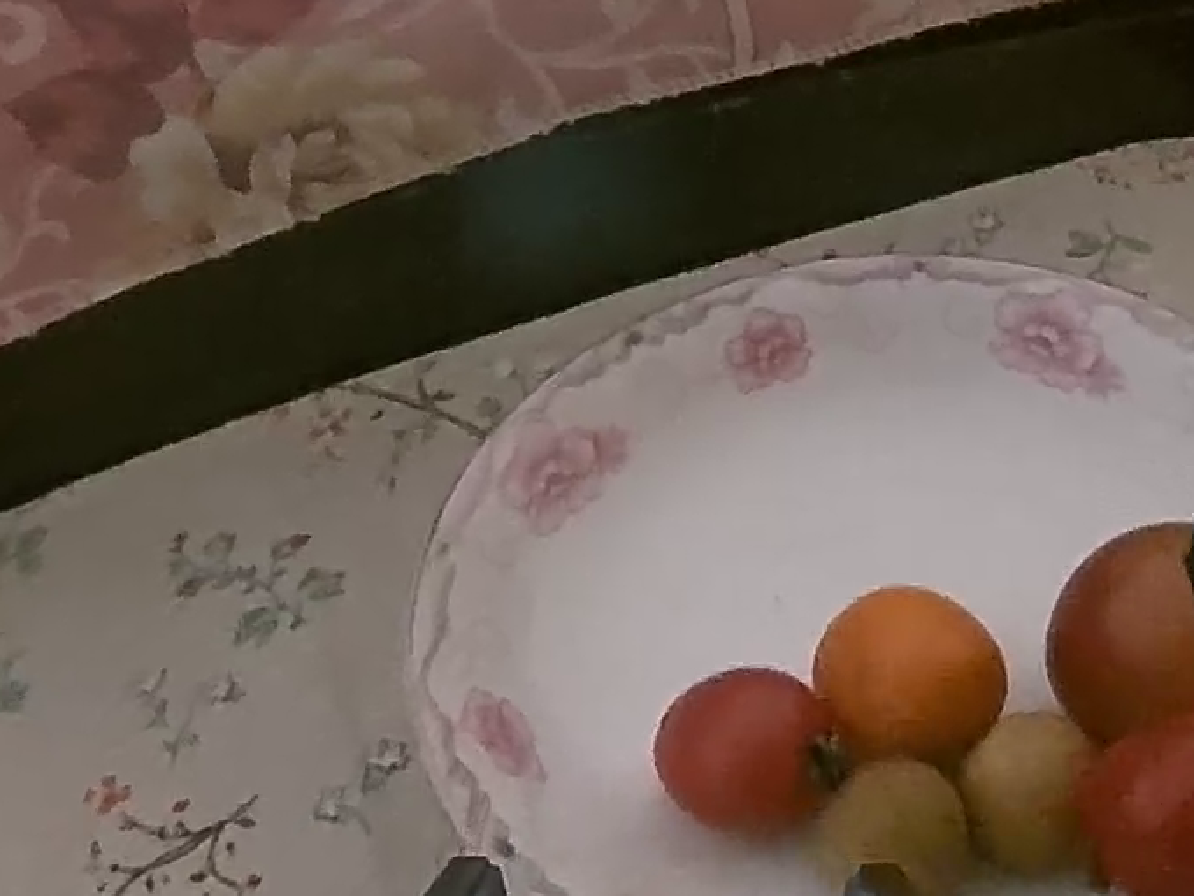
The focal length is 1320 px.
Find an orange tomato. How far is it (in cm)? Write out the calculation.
Position in the image: (906, 666)
Endpoints: (813, 668), (1007, 681)
Size in pixels = sqrt((1007 - 813)**2 + (681 - 668)**2) = 194 px
Real size ~ 3.4 cm
Depth = focal length * real size / size in pixels = 1320 * 3.4 / 194 = 23.1 cm
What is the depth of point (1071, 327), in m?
0.279
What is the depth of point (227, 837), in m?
0.254
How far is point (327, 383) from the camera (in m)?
0.335
